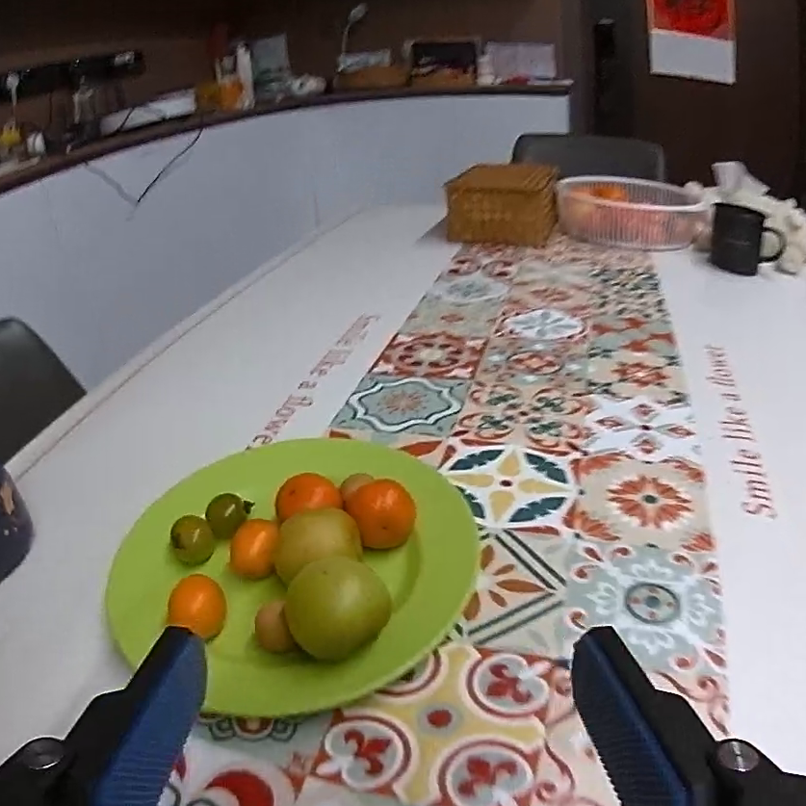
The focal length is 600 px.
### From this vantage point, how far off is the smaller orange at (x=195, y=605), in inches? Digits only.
11.3

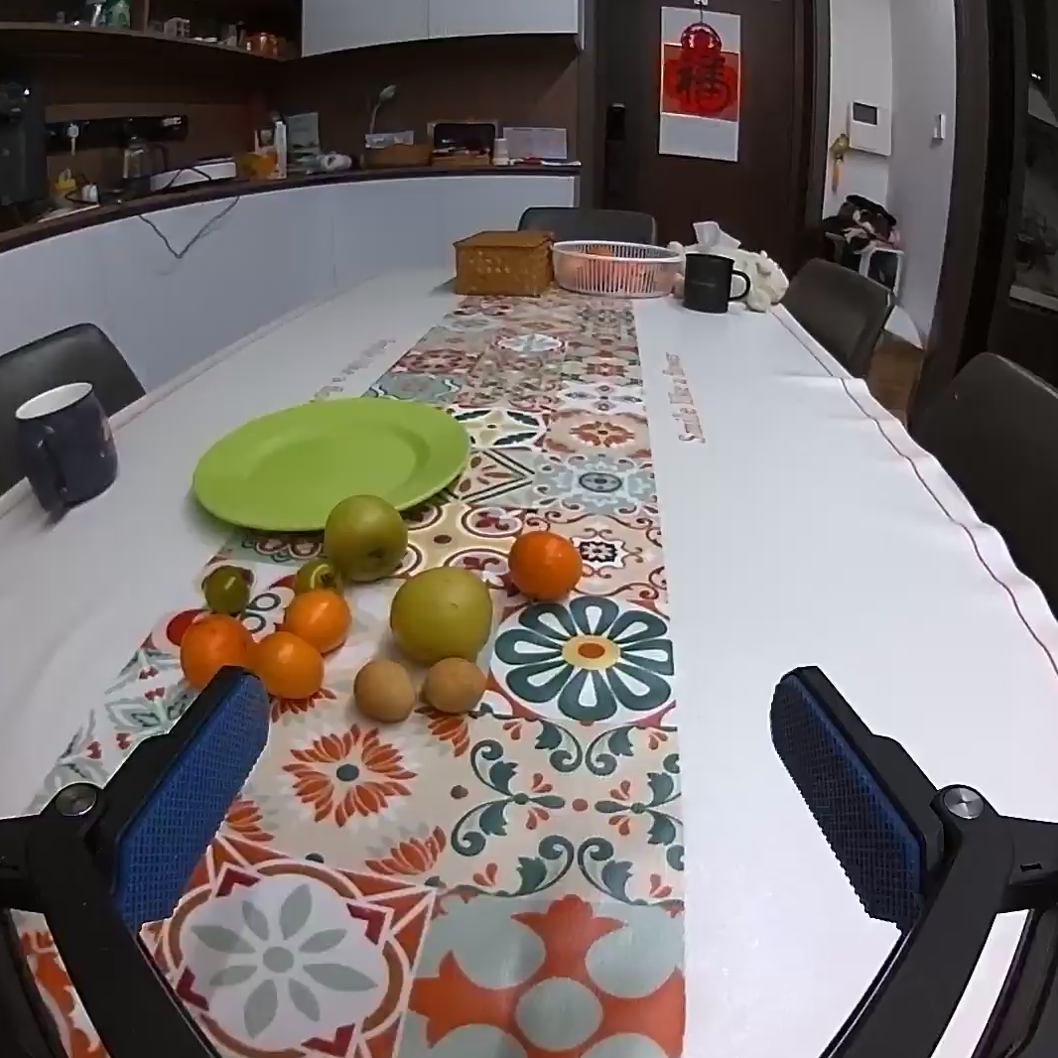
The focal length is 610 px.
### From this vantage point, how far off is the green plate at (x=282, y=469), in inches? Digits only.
18.1

